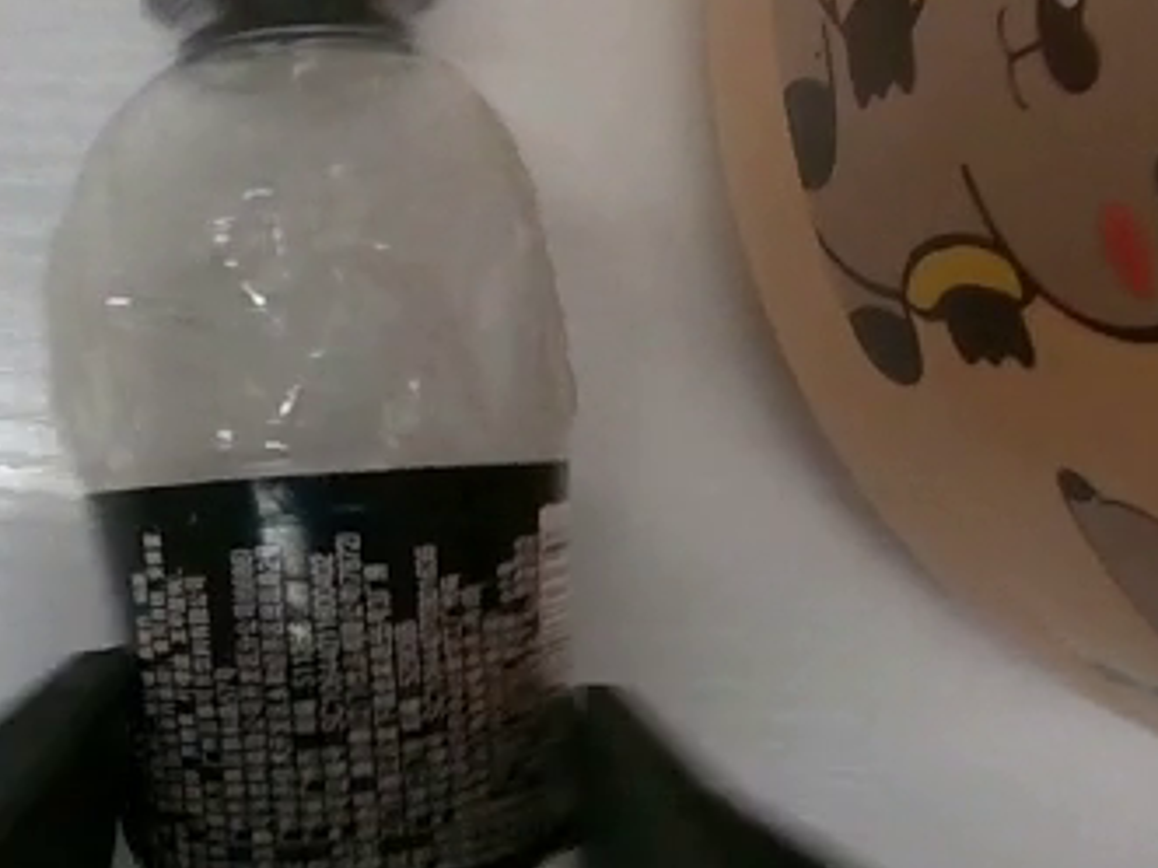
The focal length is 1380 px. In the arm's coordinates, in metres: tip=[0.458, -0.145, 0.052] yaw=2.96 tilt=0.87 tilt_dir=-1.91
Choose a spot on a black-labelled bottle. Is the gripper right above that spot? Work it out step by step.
Black-labelled bottle: at (337, 722)
Spot straight below the gripper: (350, 709)
Gap right in the image ≈ -0.004 m
Gap up in the image ≈ 0.002 m
Image right, in the arm's axes = (cos(yaw), sin(yaw)) = (cos(2.96), sin(2.96)) = (-0.984, 0.181)
Image up, in the arm's axes = (-sin(yaw), cos(yaw)) = (-0.181, -0.984)
Move = gap right · image right + gap up · image up = -0.004 · (-0.984, 0.181) + 0.002 · (-0.181, -0.984) = (0.004, -0.003) m
Goal = tip + move = (0.458, -0.145) + (0.004, -0.003) = (0.462, -0.148) m
Length of the move = √(0.004² + (-0.003)²) = 0.005 m
Lined up (within 0.02 m)? 0.005 < 0.02, so yes
